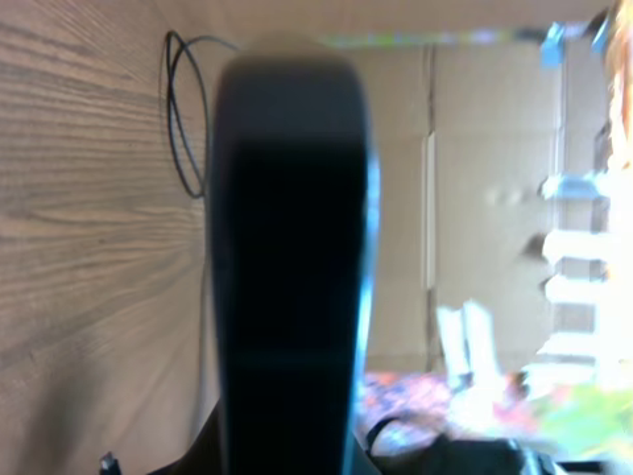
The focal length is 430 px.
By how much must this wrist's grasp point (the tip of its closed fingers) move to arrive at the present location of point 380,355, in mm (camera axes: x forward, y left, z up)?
(1049, -174, -277)

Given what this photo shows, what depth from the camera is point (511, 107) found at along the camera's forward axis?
1.086m

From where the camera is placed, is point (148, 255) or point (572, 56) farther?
point (572, 56)

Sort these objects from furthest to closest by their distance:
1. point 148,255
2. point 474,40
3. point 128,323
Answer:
point 474,40 → point 148,255 → point 128,323

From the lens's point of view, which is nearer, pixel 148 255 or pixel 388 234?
pixel 148 255

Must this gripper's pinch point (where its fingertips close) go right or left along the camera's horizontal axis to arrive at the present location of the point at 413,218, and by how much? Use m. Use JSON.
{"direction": "right", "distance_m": 0.251}

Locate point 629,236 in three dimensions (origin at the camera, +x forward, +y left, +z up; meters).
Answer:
(1.124, -0.780, 0.001)

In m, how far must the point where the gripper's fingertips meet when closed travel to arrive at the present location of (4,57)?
0.241

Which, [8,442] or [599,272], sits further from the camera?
[599,272]

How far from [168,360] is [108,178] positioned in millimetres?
216

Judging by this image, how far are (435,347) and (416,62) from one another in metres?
0.726

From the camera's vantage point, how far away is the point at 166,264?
0.457 meters

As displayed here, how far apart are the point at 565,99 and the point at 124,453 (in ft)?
3.881

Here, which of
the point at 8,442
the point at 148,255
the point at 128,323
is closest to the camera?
the point at 8,442

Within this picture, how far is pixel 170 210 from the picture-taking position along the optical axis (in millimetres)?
471

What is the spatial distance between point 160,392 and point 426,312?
0.834m

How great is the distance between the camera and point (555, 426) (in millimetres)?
1179

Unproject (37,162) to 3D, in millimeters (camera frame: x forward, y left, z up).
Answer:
(243, 167, 45)

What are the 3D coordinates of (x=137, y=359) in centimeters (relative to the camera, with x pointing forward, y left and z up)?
(37.9, 16.3, -11.2)

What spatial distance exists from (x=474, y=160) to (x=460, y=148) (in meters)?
0.044

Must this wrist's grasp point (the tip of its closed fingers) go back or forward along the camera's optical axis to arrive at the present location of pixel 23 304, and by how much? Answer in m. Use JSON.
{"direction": "forward", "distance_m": 0.133}

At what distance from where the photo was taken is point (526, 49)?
1.074 metres

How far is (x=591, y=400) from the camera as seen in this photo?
1172mm

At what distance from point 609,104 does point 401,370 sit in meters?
0.833

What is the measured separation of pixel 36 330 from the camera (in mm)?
239

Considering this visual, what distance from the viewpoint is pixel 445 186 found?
3.615 feet

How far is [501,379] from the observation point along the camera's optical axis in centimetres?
115.9
